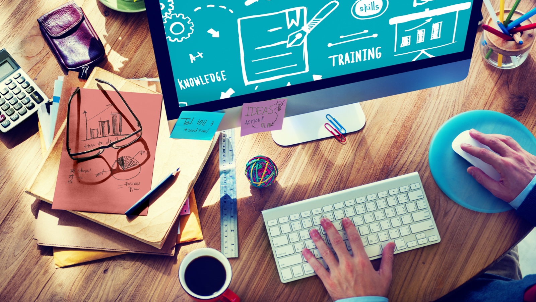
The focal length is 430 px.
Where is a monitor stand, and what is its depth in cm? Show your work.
Pixel: (317, 124)
Opposite edges: (272, 137), (364, 113)
Size in pixels = sqrt((364 - 272)^2 + (137 - 113)^2) = 95 px
Physical size ≈ 17.8 cm
Depth = focal length * physical size / size in pixels = 430 * 17.8 / 95 = 80.6 cm
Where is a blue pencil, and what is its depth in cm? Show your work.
Pixel: (149, 193)
Opposite edges: (125, 214), (179, 167)
Size in pixels = sqrt((179 - 125)^2 + (214 - 167)^2) = 72 px
Physical size ≈ 11.8 cm
Depth = focal length * physical size / size in pixels = 430 * 11.8 / 72 = 70.5 cm
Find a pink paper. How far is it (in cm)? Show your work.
Pixel: (112, 164)
Opposite edges: (86, 210), (130, 92)
Size in pixels = sqrt((130 - 86)^2 + (210 - 92)^2) = 126 px
Physical size ≈ 21.7 cm
Depth = focal length * physical size / size in pixels = 430 * 21.7 / 126 = 74.1 cm
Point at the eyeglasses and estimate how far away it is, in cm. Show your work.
Pixel: (102, 148)
Opposite edges: (66, 143), (138, 119)
Size in pixels = sqrt((138 - 66)^2 + (143 - 119)^2) = 76 px
Physical size ≈ 13.1 cm
Depth = focal length * physical size / size in pixels = 430 * 13.1 / 76 = 74.1 cm
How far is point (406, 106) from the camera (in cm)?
82.0
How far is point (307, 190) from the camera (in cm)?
77.5
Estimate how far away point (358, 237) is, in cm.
71.8
